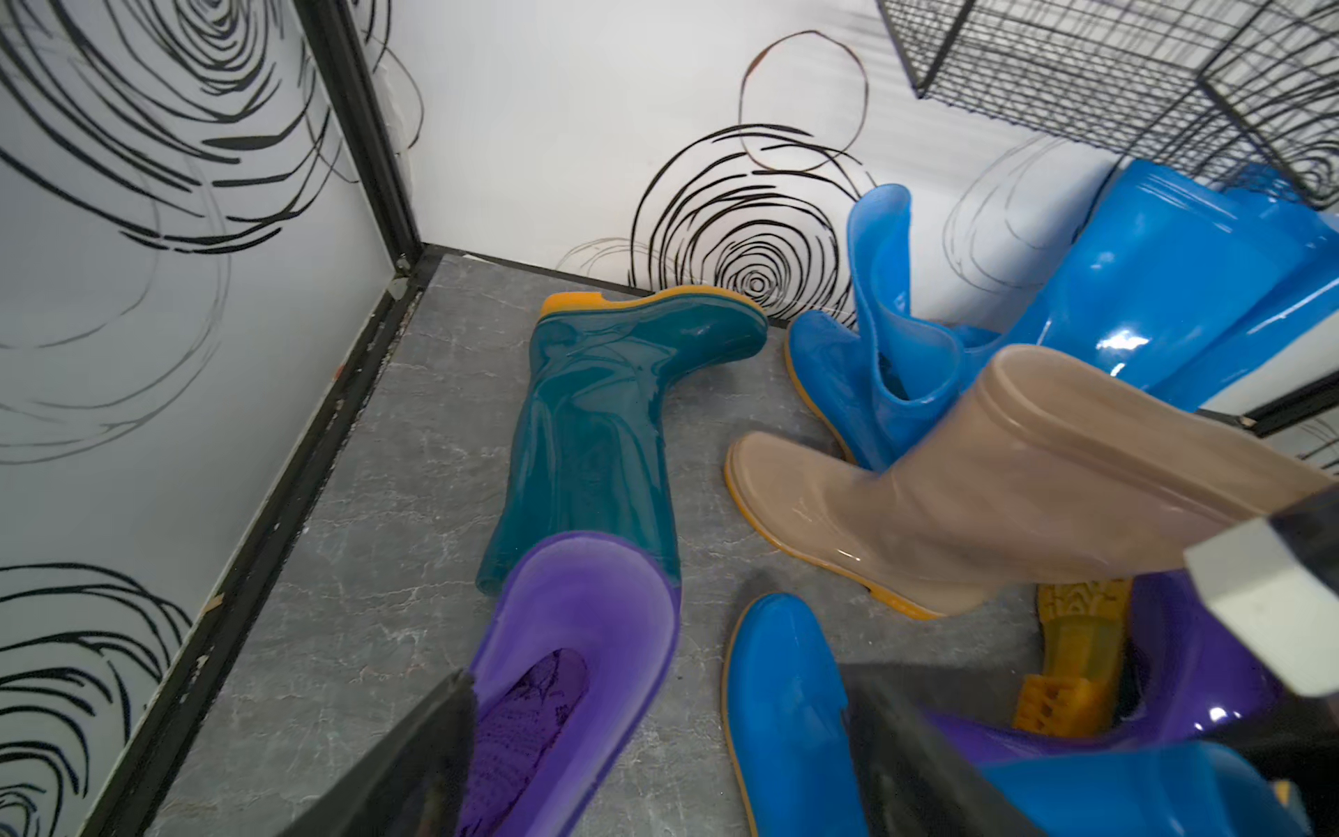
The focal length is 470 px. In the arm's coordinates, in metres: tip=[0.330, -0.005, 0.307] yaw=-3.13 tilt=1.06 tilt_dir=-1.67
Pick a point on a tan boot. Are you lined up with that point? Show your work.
Tan boot: at (1067, 480)
Going straight down, the gripper lands at: (641, 703)
Gap right in the picture ~ 0.218 m
Gap up in the picture ~ 0.094 m
Picture right, in the arm's axes = (cos(yaw), sin(yaw)) = (cos(-3.13), sin(-3.13)) = (-1.000, -0.012)
Picture up, in the arm's axes = (-sin(yaw), cos(yaw)) = (0.012, -1.000)
Move = gap right * picture right + gap up * picture up = 0.218 * (-1.000, -0.012) + 0.094 * (0.012, -1.000) = (-0.217, -0.097) m
Goal = tip + move = (0.330, -0.005) + (-0.217, -0.097) = (0.113, -0.102) m
Length of the move = sqrt((-0.217)**2 + (-0.097)**2) = 0.238 m
Lined up (within 0.02 m)? 0.238 >= 0.02, so no
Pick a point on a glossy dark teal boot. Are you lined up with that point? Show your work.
Glossy dark teal boot: at (611, 353)
Going straight down, the gripper lands at: (641, 703)
Gap right in the picture ~ -0.008 m
Gap up in the picture ~ 0.283 m
Picture right, in the arm's axes = (cos(yaw), sin(yaw)) = (cos(-3.13), sin(-3.13)) = (-1.000, -0.012)
Picture up, in the arm's axes = (-sin(yaw), cos(yaw)) = (0.012, -1.000)
Move = gap right * picture right + gap up * picture up = -0.008 * (-1.000, -0.012) + 0.283 * (0.012, -1.000) = (0.011, -0.283) m
Goal = tip + move = (0.330, -0.005) + (0.011, -0.283) = (0.341, -0.288) m
Length of the move = sqrt(0.011**2 + (-0.283)**2) = 0.283 m
Lined up (within 0.02 m)? 0.283 >= 0.02, so no
